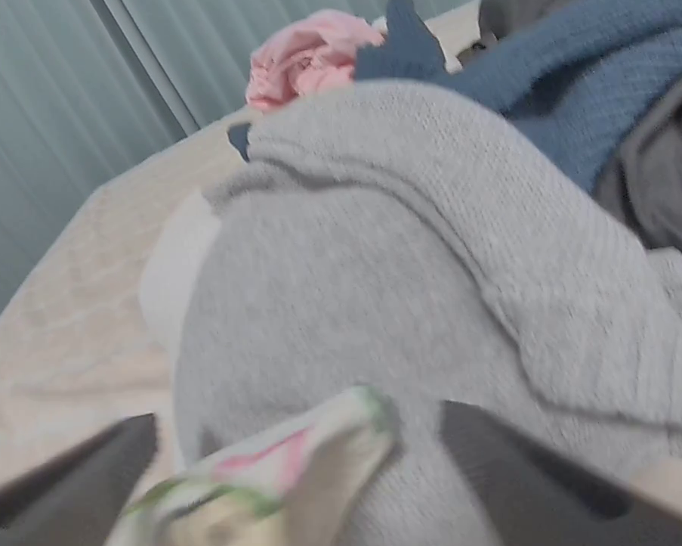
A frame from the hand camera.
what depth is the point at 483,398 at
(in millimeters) Somewhere near 102 millimeters.
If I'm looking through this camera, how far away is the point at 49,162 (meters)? About 1.056 meters.
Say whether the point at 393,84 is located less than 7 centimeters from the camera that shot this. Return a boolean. false
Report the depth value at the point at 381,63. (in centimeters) About 17.7 centimeters from the camera.
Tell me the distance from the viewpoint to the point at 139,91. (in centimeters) The point at 139,91 sits about 100.2 centimeters away.
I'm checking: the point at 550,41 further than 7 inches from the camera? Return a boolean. false
